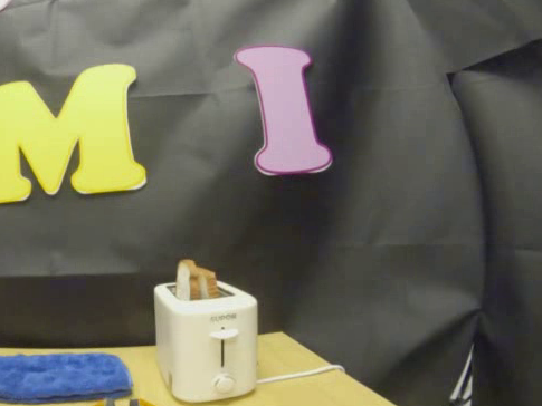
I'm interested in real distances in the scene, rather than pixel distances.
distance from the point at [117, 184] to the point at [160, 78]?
27.7 centimetres.

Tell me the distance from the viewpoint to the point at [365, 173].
70.5 centimetres.

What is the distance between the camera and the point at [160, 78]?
69.5 centimetres.

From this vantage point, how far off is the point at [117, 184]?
63.5 centimetres.

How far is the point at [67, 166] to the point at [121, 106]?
18.0 centimetres.

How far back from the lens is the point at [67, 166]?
62.3 centimetres.

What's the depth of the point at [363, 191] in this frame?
70.2 centimetres.

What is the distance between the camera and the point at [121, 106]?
66.6 centimetres.

